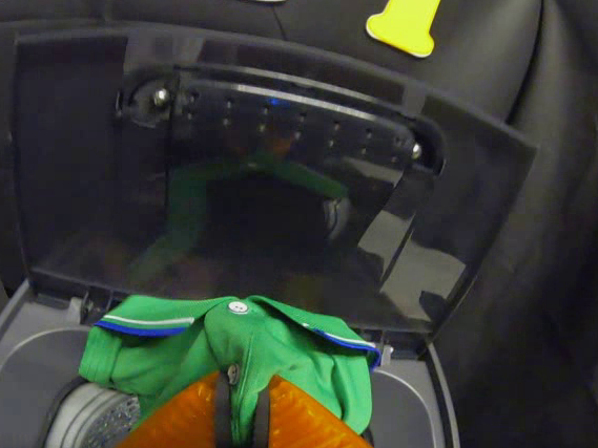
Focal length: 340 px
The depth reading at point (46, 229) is 18.4 centimetres.
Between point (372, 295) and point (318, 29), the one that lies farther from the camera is point (318, 29).
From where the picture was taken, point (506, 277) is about 67.0 centimetres away.
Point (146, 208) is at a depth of 19.1 centimetres.
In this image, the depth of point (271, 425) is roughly 9.1 centimetres.
